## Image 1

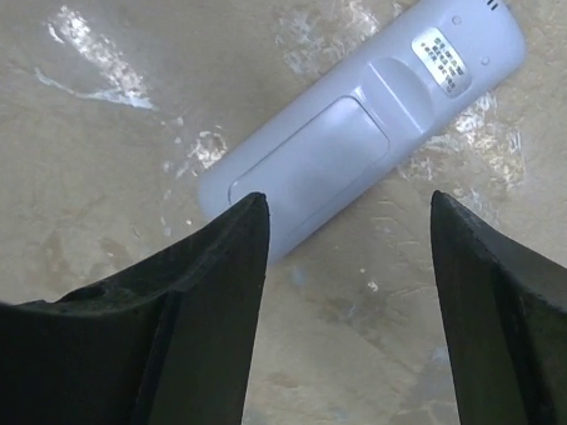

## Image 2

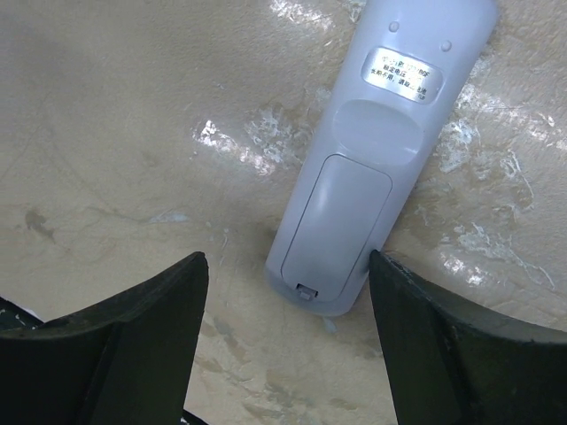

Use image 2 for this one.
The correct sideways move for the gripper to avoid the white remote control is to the left.
